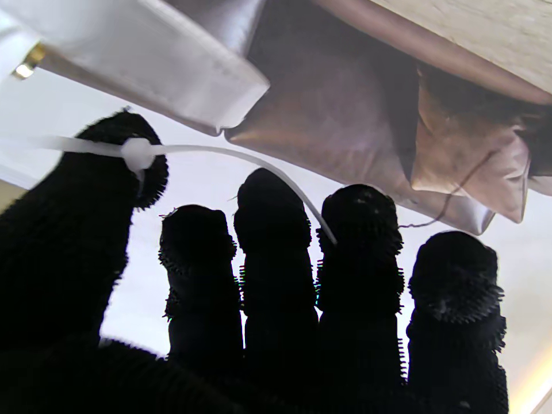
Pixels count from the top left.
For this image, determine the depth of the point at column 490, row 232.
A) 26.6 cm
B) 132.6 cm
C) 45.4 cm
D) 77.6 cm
C

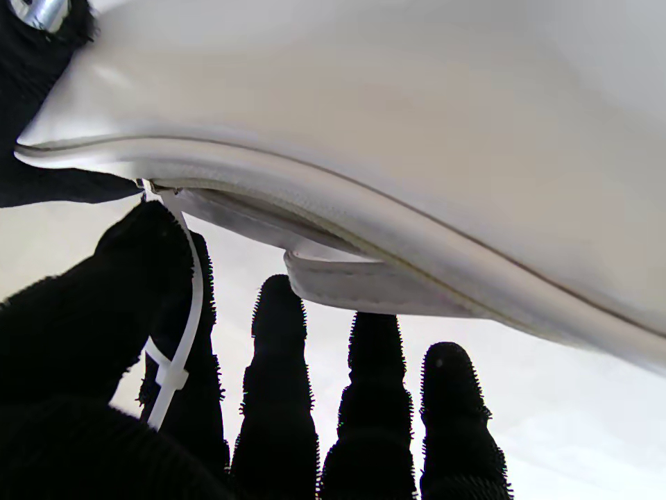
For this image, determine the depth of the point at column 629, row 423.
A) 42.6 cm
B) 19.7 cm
A

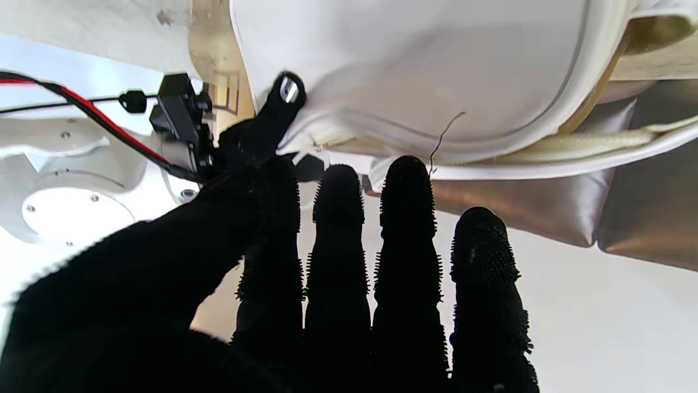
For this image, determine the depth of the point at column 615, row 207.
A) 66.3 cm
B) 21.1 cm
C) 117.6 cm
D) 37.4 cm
D

